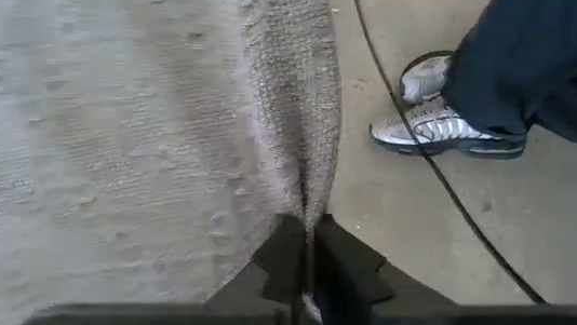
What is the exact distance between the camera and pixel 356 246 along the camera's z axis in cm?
8.1

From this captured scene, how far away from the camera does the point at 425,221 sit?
508 millimetres

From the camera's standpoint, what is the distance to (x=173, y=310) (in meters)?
0.034

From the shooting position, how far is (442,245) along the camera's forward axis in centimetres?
50.4

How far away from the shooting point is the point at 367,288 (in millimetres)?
63

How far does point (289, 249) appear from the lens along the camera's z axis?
7.9 cm

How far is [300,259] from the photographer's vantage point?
3.14 inches

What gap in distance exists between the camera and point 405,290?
2.47 inches

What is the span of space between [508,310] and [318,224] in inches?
2.50

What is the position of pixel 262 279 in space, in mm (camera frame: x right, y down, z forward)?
(-5, 22, 65)

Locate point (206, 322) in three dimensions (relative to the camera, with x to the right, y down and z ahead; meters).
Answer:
(-0.008, 0.016, 0.034)

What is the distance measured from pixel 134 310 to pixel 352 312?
4.4 centimetres

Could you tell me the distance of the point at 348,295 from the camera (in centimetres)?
6.7

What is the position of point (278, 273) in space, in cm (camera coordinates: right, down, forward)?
(-0.2, 2.2, 6.7)
